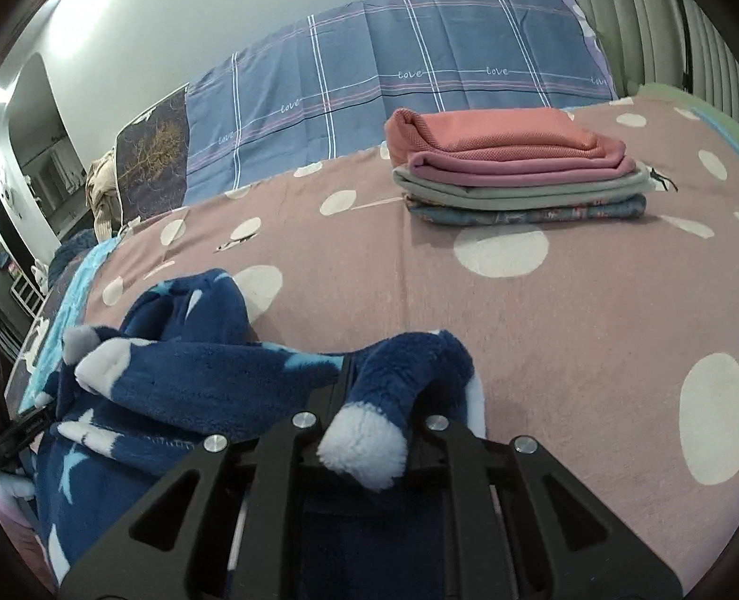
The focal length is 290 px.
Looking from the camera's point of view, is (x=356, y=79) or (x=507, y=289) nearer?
(x=507, y=289)

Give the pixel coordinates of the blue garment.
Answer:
(205,370)

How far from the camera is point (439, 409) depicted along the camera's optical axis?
94 millimetres

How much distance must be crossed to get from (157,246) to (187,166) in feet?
1.562

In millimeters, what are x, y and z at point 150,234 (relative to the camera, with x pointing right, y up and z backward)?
(-524, 152, -535)

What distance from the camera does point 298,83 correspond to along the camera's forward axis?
0.656m

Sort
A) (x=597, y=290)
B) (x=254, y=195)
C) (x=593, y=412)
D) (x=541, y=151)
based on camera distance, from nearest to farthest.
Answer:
(x=593, y=412) < (x=597, y=290) < (x=541, y=151) < (x=254, y=195)

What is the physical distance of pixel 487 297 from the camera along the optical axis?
0.511 ft

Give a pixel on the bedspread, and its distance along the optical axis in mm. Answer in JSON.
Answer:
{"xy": [582, 323], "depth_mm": 122}

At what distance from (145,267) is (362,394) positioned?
62.7 cm

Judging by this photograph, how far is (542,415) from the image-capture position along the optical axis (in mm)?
103

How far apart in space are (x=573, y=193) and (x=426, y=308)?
141 mm

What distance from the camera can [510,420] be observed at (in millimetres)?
108

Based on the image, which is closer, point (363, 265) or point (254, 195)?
point (363, 265)

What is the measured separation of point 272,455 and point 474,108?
809mm

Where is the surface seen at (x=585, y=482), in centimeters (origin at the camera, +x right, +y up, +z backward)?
(8.8, -7.5, -7.6)

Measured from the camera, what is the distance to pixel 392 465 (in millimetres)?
68

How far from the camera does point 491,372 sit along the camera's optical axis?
12.6cm

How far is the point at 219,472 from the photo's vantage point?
0.058 m
